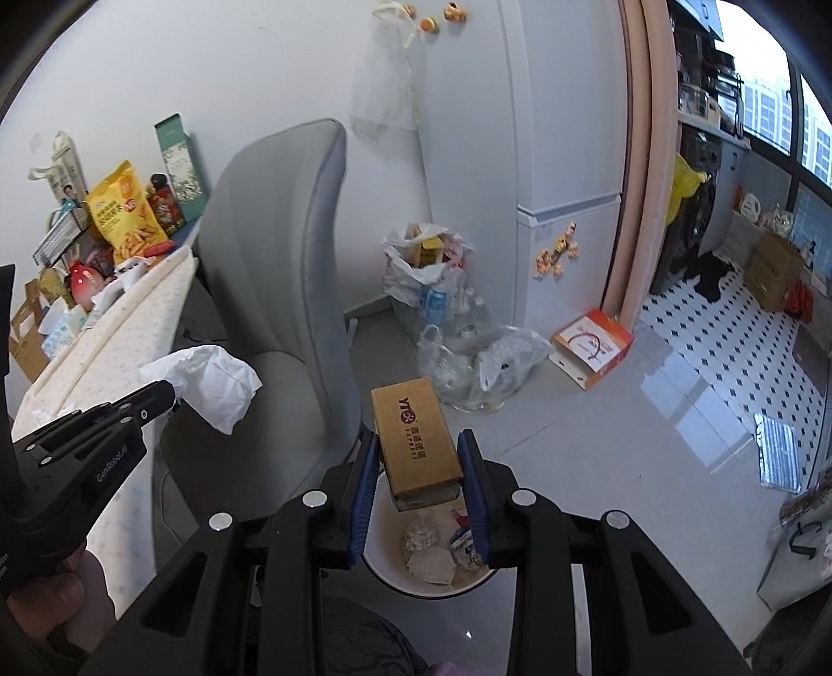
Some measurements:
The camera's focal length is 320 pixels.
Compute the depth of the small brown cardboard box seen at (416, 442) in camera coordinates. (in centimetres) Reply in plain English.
Measured from the camera, the small brown cardboard box seen at (416, 442) is 11.3 centimetres away.
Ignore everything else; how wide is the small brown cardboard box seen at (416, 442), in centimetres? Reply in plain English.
The breadth of the small brown cardboard box seen at (416, 442) is about 2.5 centimetres.
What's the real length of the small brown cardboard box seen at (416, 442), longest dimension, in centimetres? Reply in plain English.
The physical length of the small brown cardboard box seen at (416, 442) comes to roughly 5.1 centimetres.
